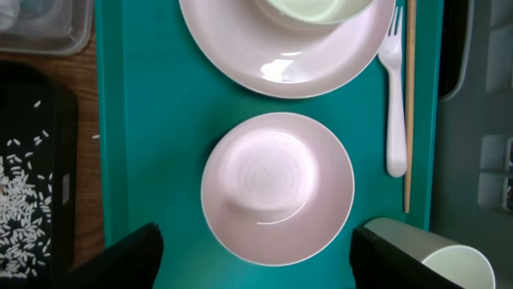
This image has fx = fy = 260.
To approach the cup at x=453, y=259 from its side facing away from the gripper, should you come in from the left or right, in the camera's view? Right
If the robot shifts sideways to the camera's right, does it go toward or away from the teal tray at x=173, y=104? Away from
